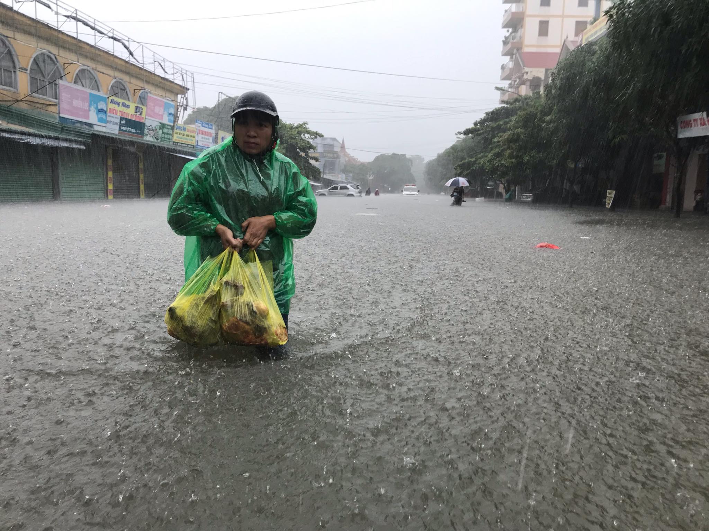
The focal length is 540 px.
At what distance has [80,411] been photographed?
2141mm

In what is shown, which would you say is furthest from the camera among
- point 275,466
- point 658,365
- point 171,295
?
point 171,295

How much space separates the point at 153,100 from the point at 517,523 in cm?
2878

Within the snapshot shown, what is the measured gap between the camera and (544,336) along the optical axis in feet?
10.8

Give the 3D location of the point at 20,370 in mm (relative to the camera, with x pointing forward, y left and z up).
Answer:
(2576, 1582, -497)

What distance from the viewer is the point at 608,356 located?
2912mm

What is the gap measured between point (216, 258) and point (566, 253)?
19.1 ft

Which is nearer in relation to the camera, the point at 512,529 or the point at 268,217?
the point at 512,529

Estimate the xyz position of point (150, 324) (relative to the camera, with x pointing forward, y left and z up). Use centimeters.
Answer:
(342, 128, -37)

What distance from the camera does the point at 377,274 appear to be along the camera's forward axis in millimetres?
5523

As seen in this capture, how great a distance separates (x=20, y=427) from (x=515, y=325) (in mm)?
2773

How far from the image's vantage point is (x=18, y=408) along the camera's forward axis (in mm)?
2160

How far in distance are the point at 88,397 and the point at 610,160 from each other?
24277 mm

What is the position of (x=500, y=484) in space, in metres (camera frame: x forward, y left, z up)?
(1.67, -0.45, -0.67)

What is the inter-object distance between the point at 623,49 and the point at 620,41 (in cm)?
27

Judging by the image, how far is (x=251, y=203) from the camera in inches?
106

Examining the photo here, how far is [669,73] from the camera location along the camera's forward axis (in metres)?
11.3

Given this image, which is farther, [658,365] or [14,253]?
[14,253]

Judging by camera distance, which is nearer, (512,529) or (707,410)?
(512,529)

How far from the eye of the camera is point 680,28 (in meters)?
10.2

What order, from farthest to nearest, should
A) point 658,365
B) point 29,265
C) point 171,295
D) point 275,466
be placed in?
1. point 29,265
2. point 171,295
3. point 658,365
4. point 275,466

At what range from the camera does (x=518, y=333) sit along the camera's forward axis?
3.37m

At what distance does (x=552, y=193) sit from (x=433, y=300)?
104ft
